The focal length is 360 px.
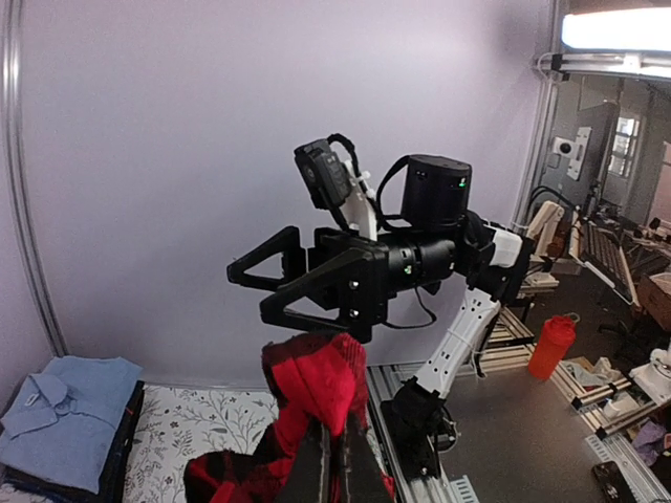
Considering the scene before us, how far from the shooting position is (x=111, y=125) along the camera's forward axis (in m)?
0.512

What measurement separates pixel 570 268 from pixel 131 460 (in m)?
1.032

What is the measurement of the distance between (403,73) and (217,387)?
71.3 centimetres

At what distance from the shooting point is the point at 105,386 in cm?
50.1

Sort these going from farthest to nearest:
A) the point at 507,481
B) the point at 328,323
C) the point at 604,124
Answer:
the point at 507,481
the point at 604,124
the point at 328,323

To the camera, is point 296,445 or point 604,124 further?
point 604,124

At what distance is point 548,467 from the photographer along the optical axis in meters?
0.533

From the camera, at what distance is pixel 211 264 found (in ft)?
2.107

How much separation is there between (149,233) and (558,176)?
82.9cm

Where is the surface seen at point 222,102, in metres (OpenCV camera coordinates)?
(-0.178, -0.235, 0.531)

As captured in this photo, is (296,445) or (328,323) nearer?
(296,445)

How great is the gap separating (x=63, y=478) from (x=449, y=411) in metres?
0.733

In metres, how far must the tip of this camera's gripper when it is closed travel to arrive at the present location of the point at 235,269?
0.236

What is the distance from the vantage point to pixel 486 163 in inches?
25.26

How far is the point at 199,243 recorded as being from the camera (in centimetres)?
62.2

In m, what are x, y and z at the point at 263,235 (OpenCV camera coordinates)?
(-0.123, -0.020, 0.634)

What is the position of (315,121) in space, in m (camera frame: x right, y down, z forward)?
(-0.028, -0.207, 0.566)

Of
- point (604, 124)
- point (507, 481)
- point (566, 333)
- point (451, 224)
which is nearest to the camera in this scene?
point (451, 224)

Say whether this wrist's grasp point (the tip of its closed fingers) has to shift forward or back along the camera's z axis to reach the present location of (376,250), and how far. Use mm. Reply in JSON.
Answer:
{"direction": "forward", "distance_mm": 153}

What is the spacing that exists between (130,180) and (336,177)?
0.465 meters

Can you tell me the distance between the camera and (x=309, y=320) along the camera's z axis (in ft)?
0.778

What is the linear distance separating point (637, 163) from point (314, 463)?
4736 mm

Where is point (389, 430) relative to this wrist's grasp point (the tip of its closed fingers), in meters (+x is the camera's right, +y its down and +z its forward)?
(0.113, 0.312, 0.546)

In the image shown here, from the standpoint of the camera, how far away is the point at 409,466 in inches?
21.94

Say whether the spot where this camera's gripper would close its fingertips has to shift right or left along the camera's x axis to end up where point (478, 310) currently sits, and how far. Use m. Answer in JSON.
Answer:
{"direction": "right", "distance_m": 0.232}

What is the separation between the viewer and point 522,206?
0.684 m
